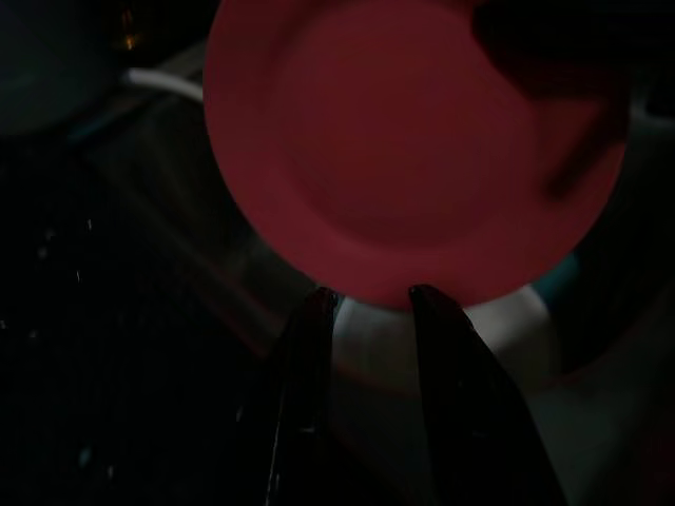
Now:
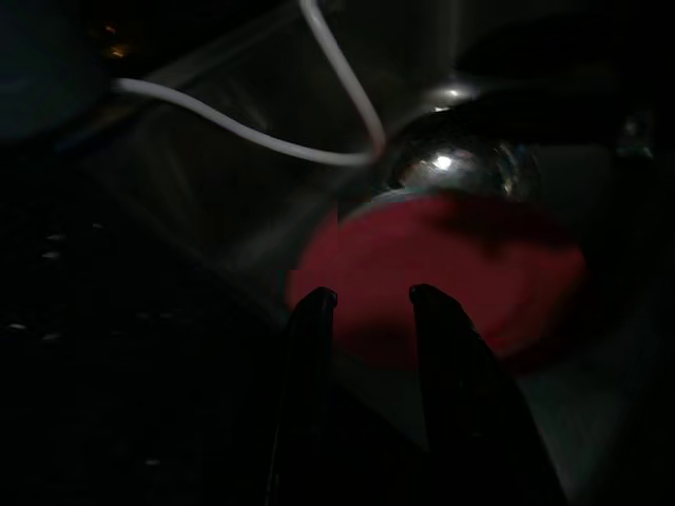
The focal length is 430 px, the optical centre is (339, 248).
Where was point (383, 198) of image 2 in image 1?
hidden
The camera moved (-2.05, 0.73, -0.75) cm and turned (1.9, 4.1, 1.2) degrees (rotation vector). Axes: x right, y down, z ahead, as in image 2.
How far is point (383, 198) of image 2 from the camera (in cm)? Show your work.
Match in image 1: hidden, so can't triangulate
Depth by eye ≈ 34.4 cm
